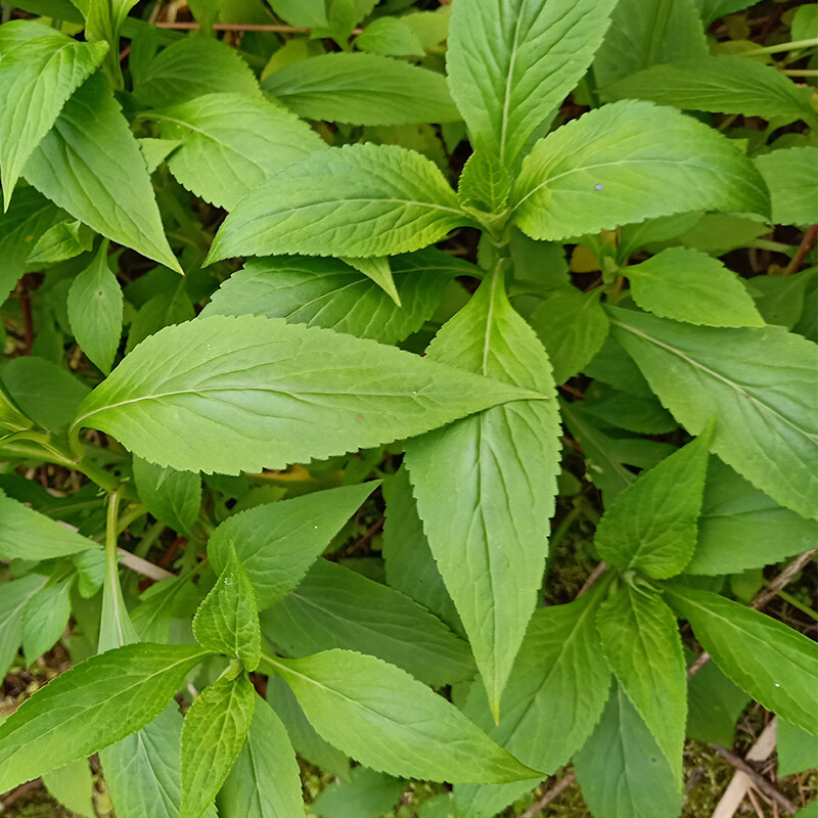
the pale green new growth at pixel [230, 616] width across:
1.7cm
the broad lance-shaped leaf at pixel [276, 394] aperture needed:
3.7cm
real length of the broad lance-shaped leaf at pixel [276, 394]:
11.2cm
